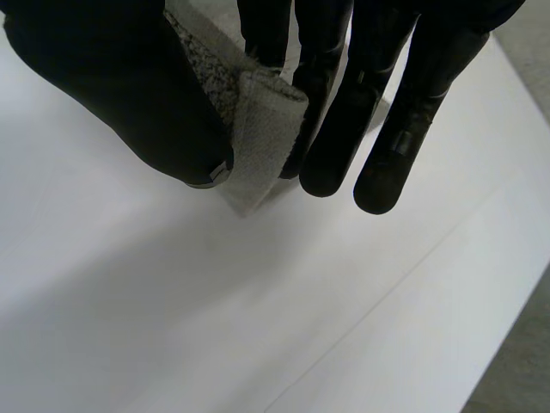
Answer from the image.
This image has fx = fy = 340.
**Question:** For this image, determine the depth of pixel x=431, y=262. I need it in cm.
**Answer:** 35.6 cm

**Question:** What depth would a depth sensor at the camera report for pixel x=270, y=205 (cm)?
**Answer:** 28.9 cm

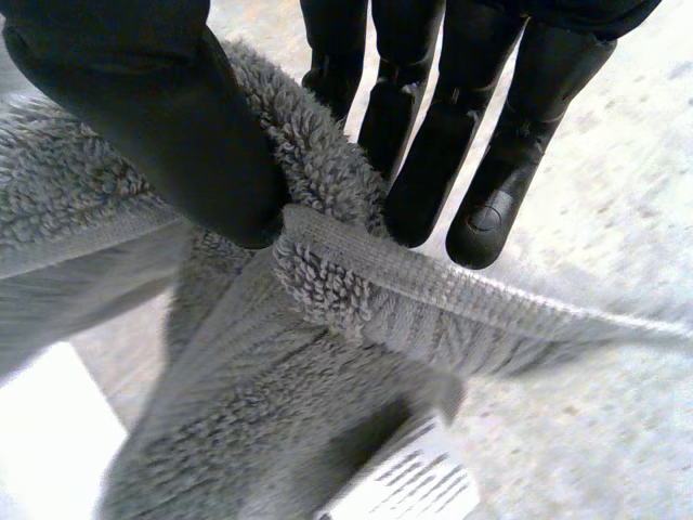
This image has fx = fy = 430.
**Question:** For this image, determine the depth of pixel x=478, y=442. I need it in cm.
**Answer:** 49.8 cm

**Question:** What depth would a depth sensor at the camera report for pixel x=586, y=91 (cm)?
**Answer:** 56.5 cm

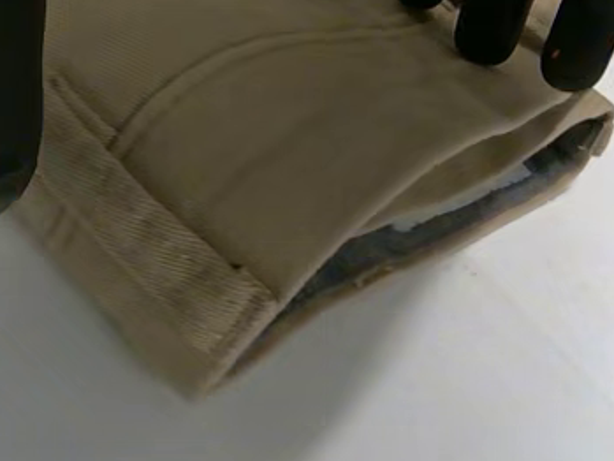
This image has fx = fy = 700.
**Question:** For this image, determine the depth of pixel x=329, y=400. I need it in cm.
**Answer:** 14.4 cm

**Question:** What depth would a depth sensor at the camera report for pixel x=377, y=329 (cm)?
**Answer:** 15.8 cm

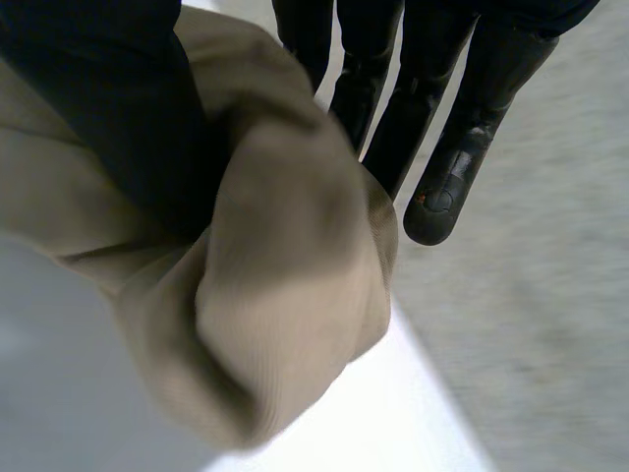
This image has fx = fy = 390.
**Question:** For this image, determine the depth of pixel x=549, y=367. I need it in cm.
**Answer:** 48.0 cm

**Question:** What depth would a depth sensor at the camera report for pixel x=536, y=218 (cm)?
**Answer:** 49.7 cm

